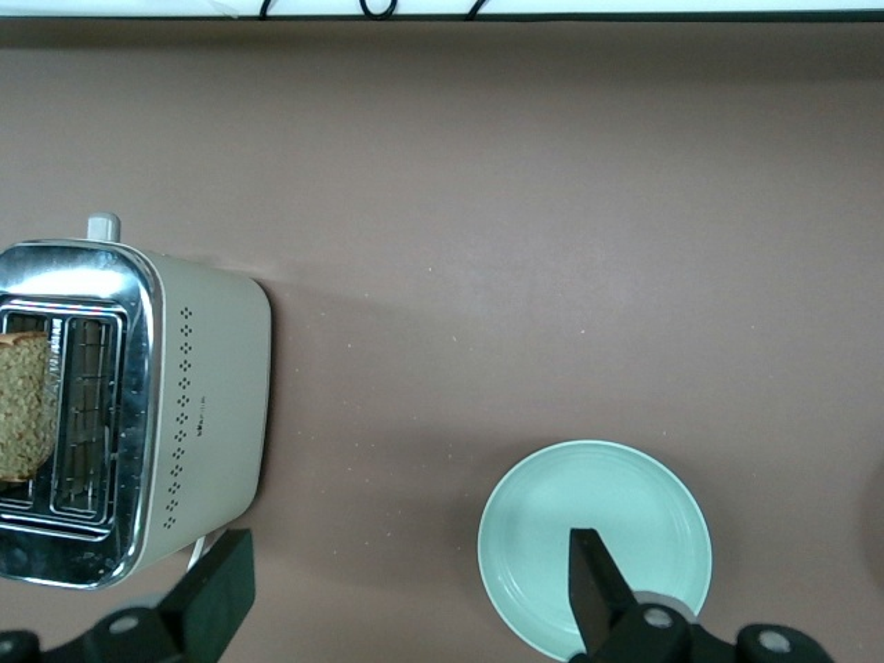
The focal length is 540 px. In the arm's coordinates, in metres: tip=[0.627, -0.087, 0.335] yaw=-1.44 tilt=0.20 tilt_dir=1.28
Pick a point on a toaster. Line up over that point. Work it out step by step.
Toaster: at (181, 416)
Going straight down, the gripper lands at: (505, 401)
Offset right in the image: about -0.229 m
Offset up in the image: about 0.006 m, after correcting for the viewing angle (in raw pixels, the point is below the landing spot)
Image right, in the arm's axes = (cos(yaw), sin(yaw)) = (cos(-1.44), sin(-1.44)) = (0.130, -0.991)
Image up, in the arm's axes = (-sin(yaw), cos(yaw)) = (0.991, 0.130)
Move = offset right * image right + offset up * image up = -0.229 * (0.130, -0.991) + 0.006 * (0.991, 0.130) = (-0.024, 0.228) m
Goal = tip + move = (0.627, -0.087) + (-0.024, 0.228) = (0.603, 0.141) m
Distance to move = sqrt((-0.024)^2 + 0.228^2) = 0.229 m
Lined up before moving (within 0.02 m)? 0.229 >= 0.02, so no
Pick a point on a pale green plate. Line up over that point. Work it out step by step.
Pale green plate: at (629, 504)
Going straight down, the gripper lands at: (505, 401)
Offset right in the image: about 0.109 m
Offset up in the image: about -0.092 m
Image right, in the arm's axes = (cos(yaw), sin(yaw)) = (cos(-1.44), sin(-1.44)) = (0.130, -0.991)
Image up, in the arm's axes = (-sin(yaw), cos(yaw)) = (0.991, 0.130)
Move = offset right * image right + offset up * image up = 0.109 * (0.130, -0.991) + (-0.092) * (0.991, 0.130) = (-0.077, -0.120) m
Goal = tip + move = (0.627, -0.087) + (-0.077, -0.120) = (0.550, -0.207) m
Distance to move = sqrt((-0.077)^2 + (-0.120)^2) = 0.143 m
Lined up before moving (within 0.02 m)? 0.143 >= 0.02, so no
